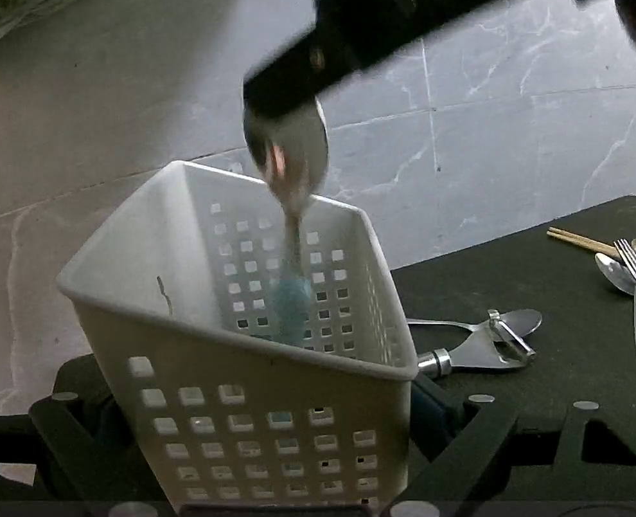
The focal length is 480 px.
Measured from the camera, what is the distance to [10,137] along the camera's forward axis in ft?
1.00

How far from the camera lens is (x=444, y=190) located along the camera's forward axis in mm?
443

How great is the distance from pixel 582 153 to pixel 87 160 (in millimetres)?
511

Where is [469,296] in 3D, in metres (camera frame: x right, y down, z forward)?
(0.127, 0.031, 0.386)

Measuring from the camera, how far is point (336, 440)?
0.365 feet

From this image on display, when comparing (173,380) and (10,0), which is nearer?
(173,380)

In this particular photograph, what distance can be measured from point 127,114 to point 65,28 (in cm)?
8.5

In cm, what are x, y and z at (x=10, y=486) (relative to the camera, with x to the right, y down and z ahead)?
(-4.7, 3.6, 5.7)

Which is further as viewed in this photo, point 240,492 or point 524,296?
point 524,296

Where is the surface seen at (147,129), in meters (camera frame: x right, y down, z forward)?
(-0.129, -0.099, 0.340)

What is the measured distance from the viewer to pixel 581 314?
0.34 m

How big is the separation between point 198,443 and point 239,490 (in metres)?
0.02

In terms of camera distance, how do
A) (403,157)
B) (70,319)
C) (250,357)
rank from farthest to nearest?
(403,157), (70,319), (250,357)

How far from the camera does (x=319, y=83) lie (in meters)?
0.09

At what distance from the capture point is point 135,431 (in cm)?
11.0

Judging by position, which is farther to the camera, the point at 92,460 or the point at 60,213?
the point at 60,213

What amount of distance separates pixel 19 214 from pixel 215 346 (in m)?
0.32

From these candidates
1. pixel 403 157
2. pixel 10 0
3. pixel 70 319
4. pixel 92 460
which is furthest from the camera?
pixel 403 157

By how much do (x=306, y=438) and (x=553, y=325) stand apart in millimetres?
286

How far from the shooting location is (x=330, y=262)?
0.20 metres

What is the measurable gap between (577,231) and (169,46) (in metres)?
0.43

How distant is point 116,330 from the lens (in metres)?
0.10

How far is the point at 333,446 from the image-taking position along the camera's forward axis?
11.2 cm
